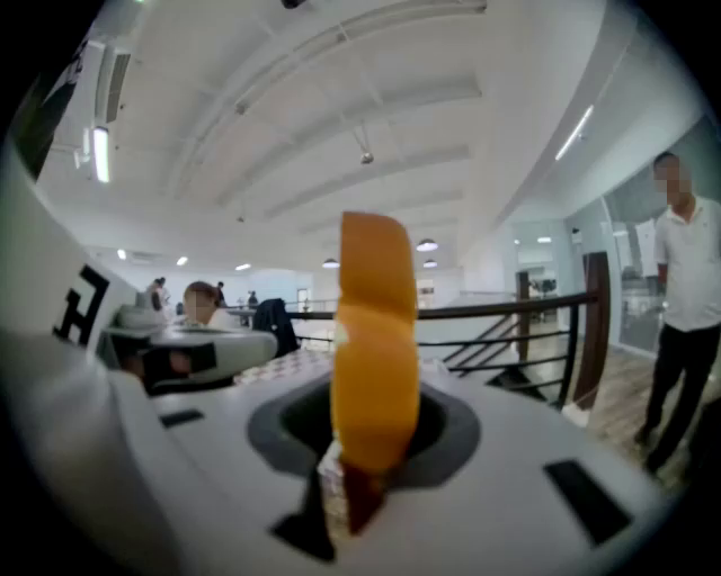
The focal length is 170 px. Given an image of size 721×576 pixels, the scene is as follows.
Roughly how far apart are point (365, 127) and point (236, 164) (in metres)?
2.529

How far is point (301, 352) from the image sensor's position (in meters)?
1.153

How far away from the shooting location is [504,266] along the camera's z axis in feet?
8.719

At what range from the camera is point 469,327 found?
2.043m

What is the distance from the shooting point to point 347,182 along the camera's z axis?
11.494 ft

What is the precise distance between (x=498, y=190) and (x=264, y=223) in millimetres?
5765

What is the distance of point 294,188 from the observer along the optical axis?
3.555m

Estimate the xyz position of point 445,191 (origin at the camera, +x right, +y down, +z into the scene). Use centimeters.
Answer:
(206.7, -234.4, 369.5)

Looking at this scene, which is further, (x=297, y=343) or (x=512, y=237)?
(x=512, y=237)

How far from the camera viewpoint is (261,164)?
2604mm

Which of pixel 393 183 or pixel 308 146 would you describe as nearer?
pixel 308 146

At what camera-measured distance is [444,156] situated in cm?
265.6

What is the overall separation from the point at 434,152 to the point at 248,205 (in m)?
4.613

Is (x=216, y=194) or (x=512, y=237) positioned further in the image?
(x=216, y=194)

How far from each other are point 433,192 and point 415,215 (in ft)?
3.391

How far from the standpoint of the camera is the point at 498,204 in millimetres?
1970

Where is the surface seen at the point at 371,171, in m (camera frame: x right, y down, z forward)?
(0.180, -2.453, 3.257)
